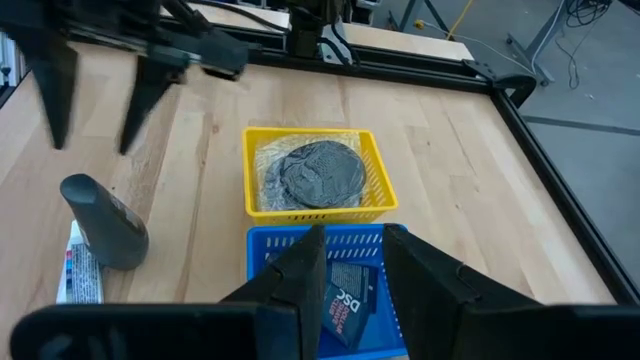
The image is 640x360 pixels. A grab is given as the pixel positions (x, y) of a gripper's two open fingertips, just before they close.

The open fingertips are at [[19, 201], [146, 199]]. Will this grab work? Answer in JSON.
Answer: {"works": true}

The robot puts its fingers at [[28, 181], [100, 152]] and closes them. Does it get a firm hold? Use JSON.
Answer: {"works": false, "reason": "misses"}

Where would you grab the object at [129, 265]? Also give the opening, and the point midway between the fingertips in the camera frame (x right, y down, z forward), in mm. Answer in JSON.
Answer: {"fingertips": [[58, 226], [130, 190]], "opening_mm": 50, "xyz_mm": [-166, 18, 237]}

